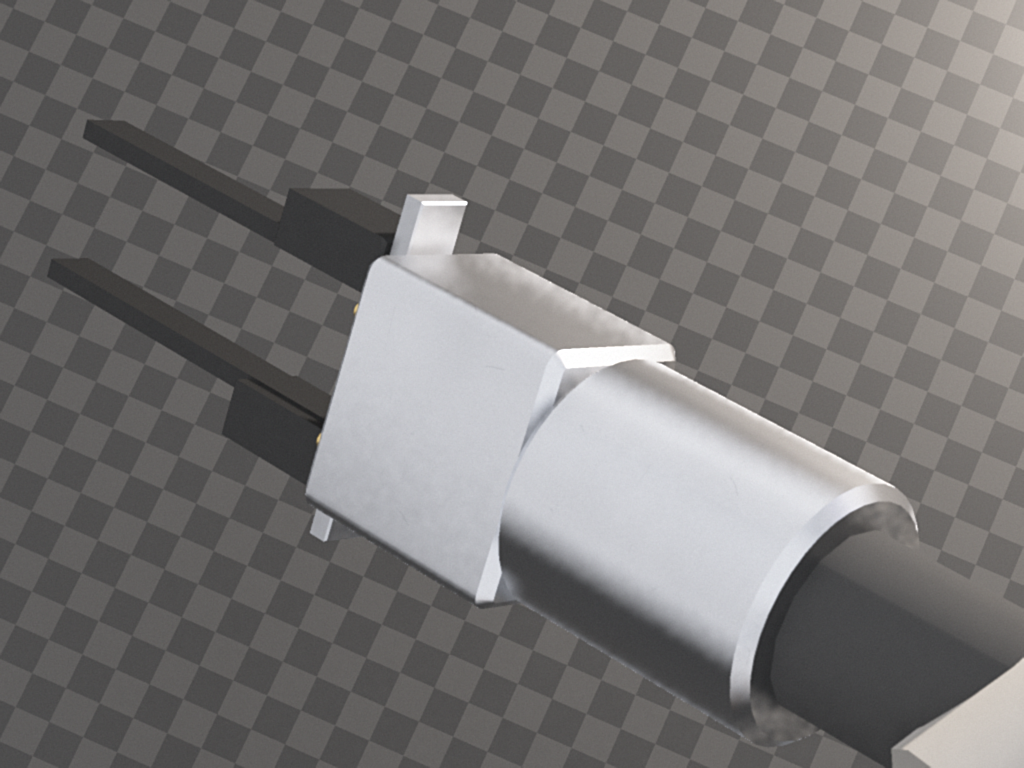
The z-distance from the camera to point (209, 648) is 104.3cm.
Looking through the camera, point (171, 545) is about 105.3cm away.
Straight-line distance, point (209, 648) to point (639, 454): 36.7cm.
